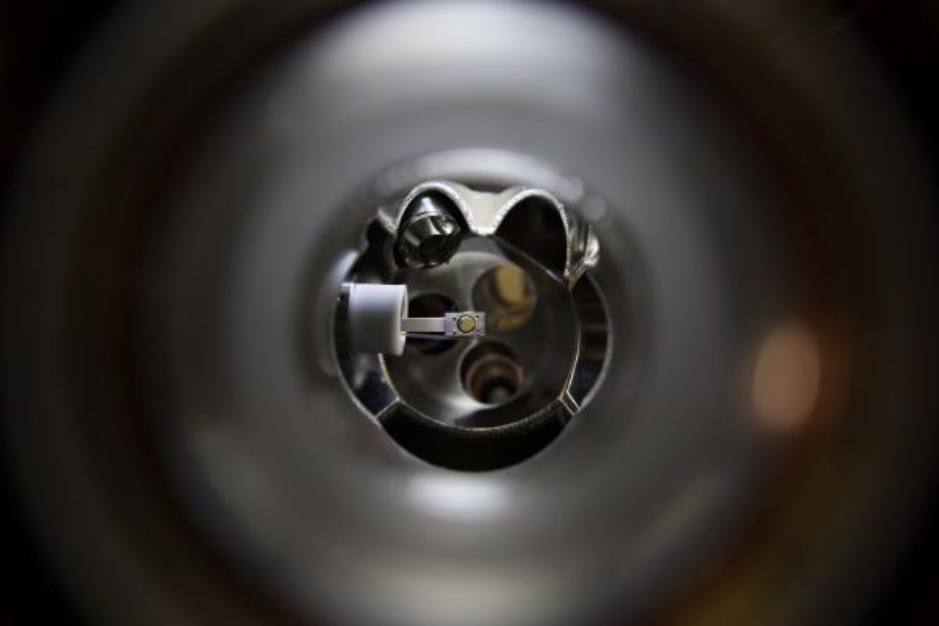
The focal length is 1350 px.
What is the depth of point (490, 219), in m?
0.178
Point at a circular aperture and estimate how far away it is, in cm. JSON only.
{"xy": [492, 373], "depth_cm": 19.0}
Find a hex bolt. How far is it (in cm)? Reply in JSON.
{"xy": [428, 235], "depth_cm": 17.9}
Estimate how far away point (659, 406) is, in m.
0.130
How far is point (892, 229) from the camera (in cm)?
13.1
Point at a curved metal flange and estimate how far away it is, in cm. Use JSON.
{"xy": [496, 215], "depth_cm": 17.7}
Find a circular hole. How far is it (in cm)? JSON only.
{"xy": [504, 298], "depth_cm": 19.0}
